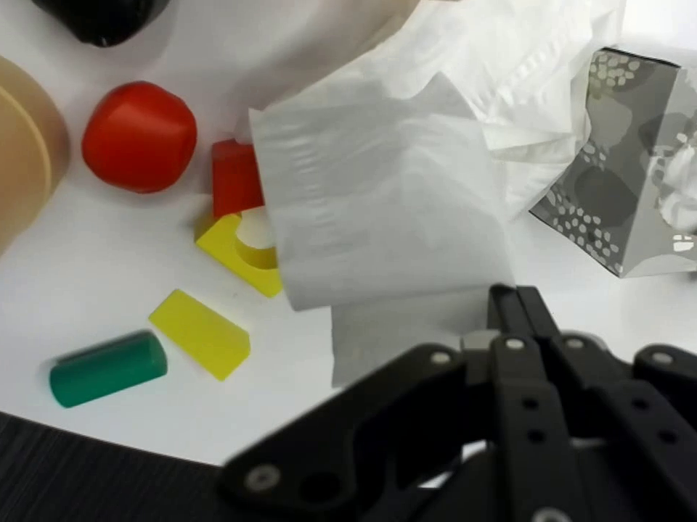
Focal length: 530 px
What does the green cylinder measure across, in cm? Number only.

3.5

